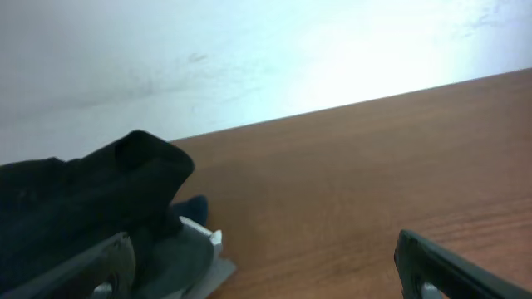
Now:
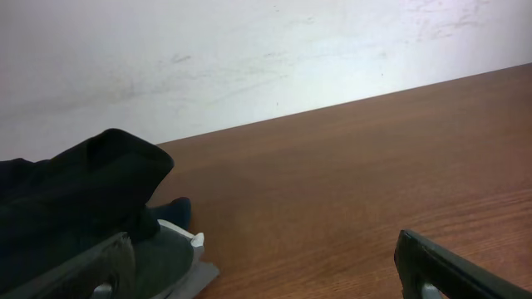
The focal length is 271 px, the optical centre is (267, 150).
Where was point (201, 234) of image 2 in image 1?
[219, 232]
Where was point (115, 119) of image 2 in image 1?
[133, 116]
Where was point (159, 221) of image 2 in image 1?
[180, 218]
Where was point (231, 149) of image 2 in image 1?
[245, 147]
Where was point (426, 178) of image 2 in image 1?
[438, 182]
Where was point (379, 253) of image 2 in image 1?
[389, 256]
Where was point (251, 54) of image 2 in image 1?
[266, 54]
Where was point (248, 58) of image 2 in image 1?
[263, 58]
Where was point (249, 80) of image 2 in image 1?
[264, 80]
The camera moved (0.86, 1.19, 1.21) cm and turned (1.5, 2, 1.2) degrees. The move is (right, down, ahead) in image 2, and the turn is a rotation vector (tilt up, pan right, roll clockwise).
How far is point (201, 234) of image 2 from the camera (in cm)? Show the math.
In image 1: (219, 232)
Lens distortion: small
Without the rotation = (219, 232) rotated by (-1.5, -2, -1.2) degrees = (211, 241)
Shift in x = 211 - 201 = 10 px
Pixels from centre = 211 - 267 = -56 px
Depth = (focal length · move right - pixels from centre · move ahead) / shift = (271 · 0.86 - (-56) · 1.21) / 10 = (233.06 - (-67.76)) / 10 = 300.82 / 10 = 30.1 cm
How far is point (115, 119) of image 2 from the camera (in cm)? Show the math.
In image 1: (133, 116)
Lens distortion: small
Without the rotation = (133, 116) rotated by (-1.5, -2, -1.2) degrees = (121, 126)
Shift in y = 126 - 119 = 7 px, too small to triangulate
Depth ≈ 57.0 cm
